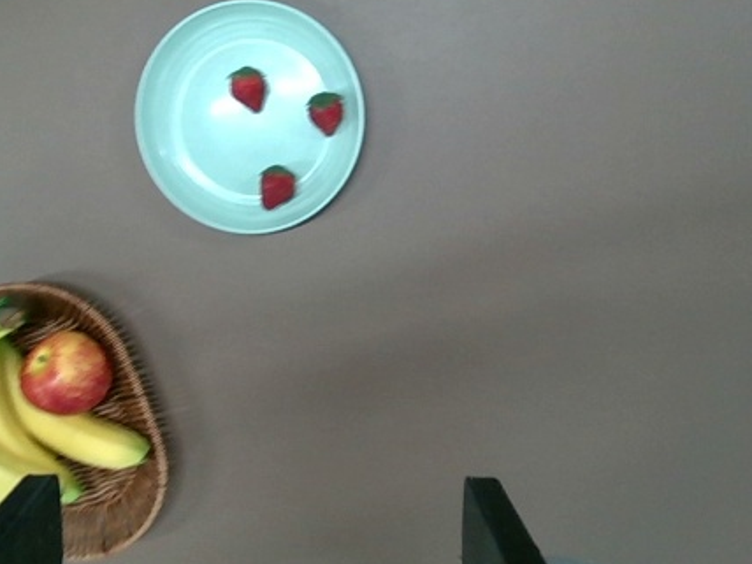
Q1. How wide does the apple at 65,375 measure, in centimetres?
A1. 7.2 centimetres.

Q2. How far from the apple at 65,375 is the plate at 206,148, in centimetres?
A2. 23.0 centimetres.

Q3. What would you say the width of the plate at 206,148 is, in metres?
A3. 0.199 metres.

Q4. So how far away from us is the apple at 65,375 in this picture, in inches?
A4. 22.9 inches.

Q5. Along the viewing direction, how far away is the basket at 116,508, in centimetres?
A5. 66.2 centimetres.

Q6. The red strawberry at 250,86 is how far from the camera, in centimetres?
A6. 57.4 centimetres.

